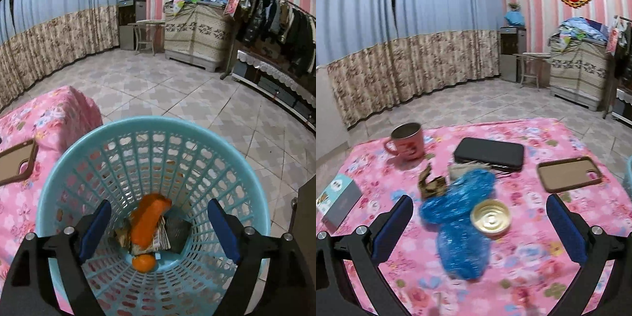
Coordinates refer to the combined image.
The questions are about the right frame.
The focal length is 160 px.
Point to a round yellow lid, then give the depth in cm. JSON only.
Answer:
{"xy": [491, 218], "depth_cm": 24.7}

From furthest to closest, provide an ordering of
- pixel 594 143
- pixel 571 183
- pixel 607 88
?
pixel 607 88 > pixel 594 143 > pixel 571 183

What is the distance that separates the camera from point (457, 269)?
0.548 ft

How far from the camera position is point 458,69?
7.823ft

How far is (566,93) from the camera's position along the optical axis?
5.908ft

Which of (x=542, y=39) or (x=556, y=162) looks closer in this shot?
(x=556, y=162)

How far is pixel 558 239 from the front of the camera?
200mm

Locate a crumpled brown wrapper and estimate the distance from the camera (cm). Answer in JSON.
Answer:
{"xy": [430, 183], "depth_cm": 28.3}

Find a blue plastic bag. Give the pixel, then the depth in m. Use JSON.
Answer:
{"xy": [460, 220], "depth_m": 0.234}

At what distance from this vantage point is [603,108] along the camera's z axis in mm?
1629

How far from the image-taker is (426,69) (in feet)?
6.809

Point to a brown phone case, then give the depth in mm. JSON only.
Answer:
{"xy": [569, 173], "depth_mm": 302}

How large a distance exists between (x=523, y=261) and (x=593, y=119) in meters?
1.897

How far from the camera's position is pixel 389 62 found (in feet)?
5.418

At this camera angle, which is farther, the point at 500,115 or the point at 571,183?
the point at 500,115

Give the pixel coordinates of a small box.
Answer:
(339, 199)

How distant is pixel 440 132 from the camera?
1.515 ft

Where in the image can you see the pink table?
(558, 286)

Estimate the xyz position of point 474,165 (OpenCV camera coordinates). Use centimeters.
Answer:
(0.0, 1.4, 30.5)

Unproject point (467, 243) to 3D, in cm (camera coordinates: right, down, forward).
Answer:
(-0.9, 11.4, 19.6)

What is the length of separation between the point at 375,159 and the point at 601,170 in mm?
575

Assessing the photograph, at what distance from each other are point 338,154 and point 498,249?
6.014 feet

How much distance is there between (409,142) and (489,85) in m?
2.413
